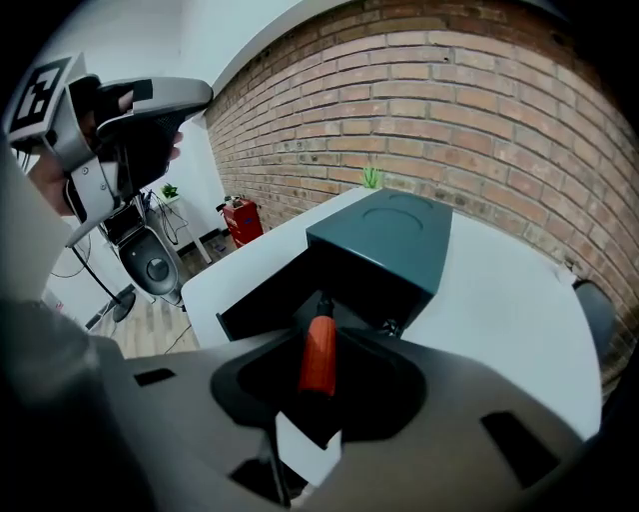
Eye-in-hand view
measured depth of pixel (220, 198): 61.8 inches
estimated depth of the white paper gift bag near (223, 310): no white paper gift bag in view
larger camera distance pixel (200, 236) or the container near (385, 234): pixel (200, 236)
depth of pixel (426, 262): 4.7 inches
